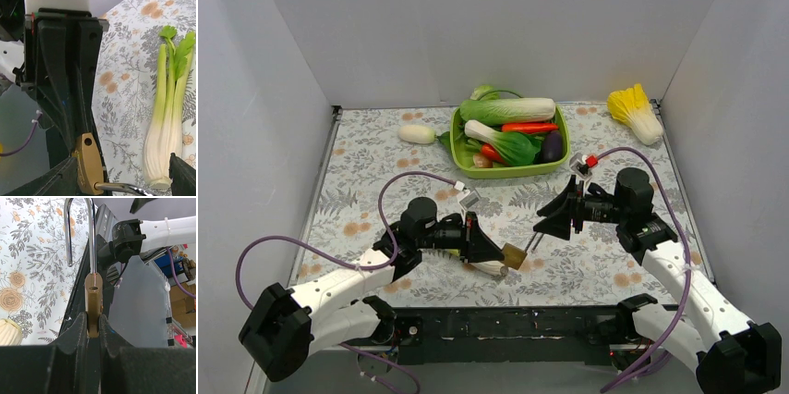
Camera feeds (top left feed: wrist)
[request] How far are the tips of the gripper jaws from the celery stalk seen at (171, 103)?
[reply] Distance is 26.7 cm.
